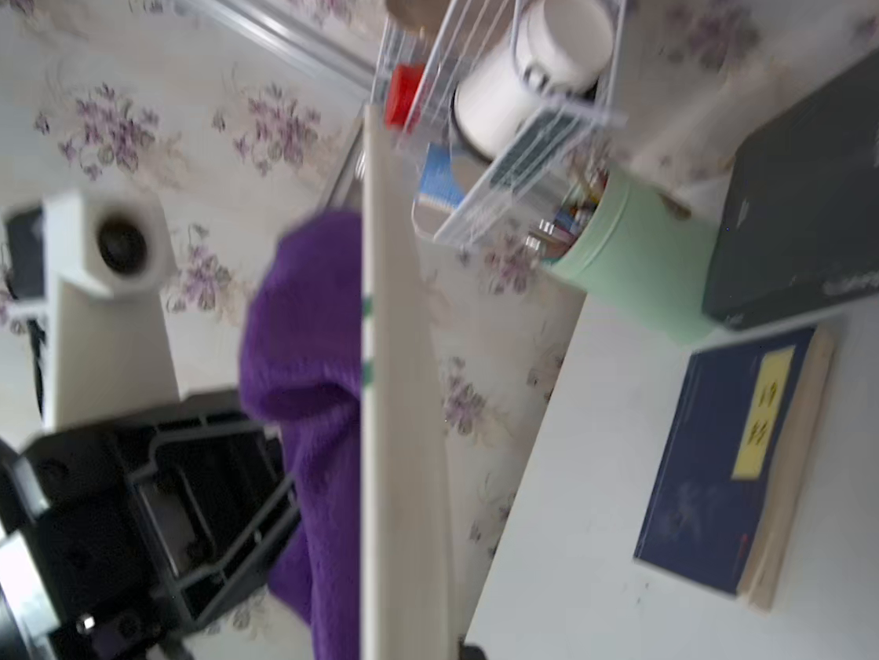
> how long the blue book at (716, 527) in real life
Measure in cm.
18.3
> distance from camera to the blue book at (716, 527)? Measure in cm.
39.0
